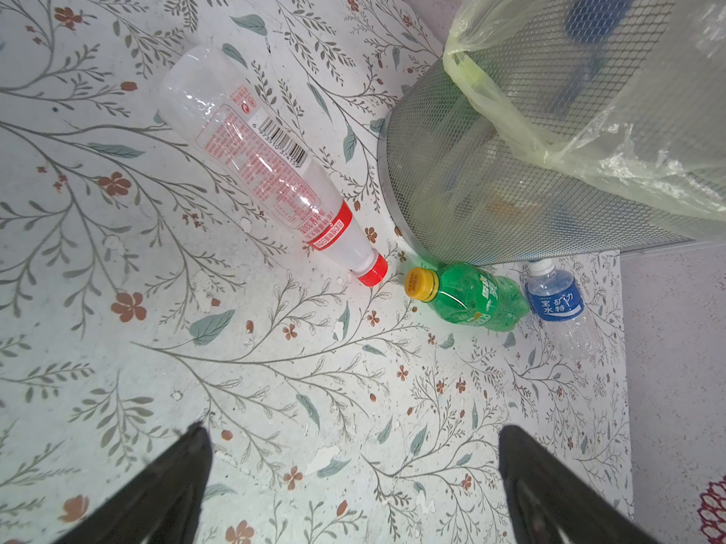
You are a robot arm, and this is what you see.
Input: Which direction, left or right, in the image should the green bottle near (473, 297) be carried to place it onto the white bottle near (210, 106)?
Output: Left
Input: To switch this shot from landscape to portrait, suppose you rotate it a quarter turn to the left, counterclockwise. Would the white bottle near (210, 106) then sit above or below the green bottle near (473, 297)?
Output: Below
